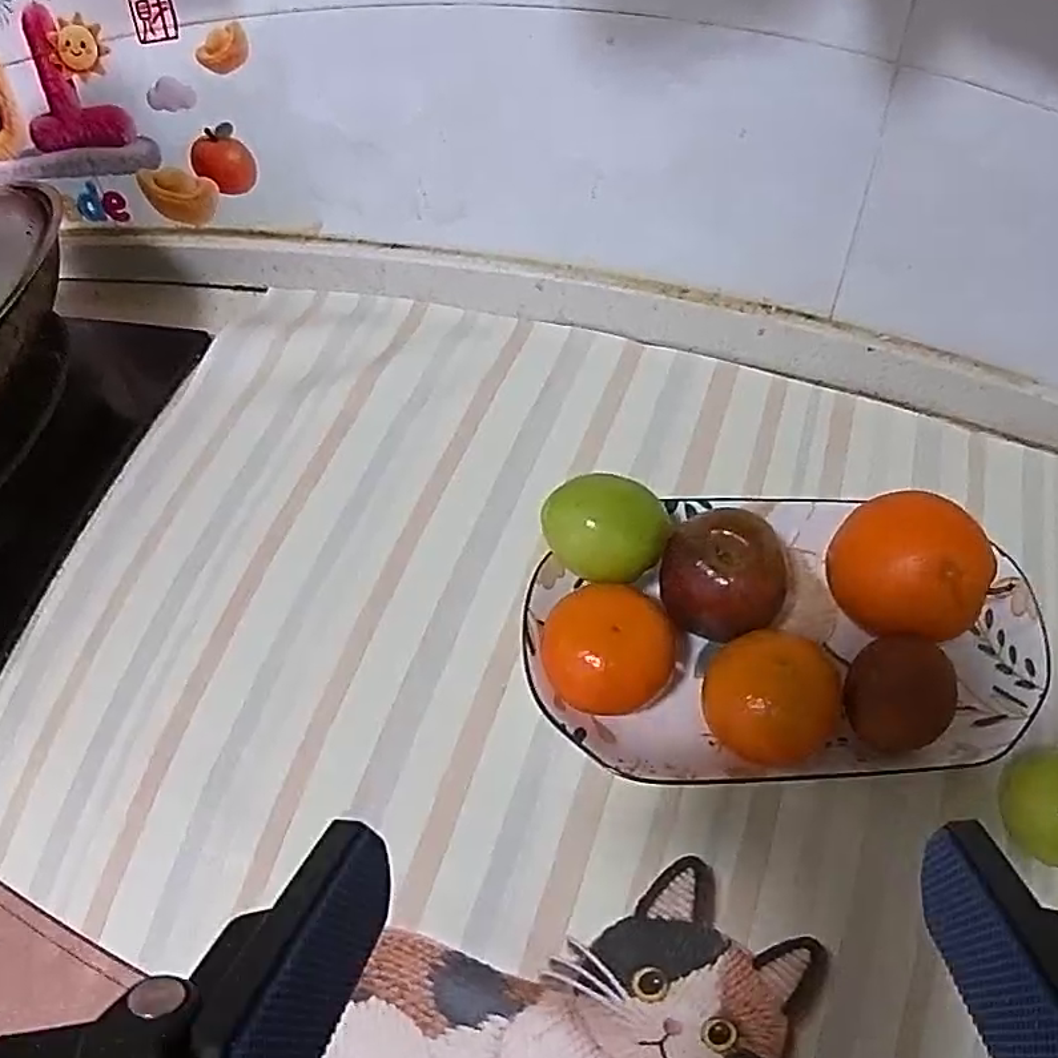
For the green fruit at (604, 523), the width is 6.0cm.
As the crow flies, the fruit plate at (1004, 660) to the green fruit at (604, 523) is 22.7cm.
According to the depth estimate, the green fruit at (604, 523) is 38.0cm from the camera.
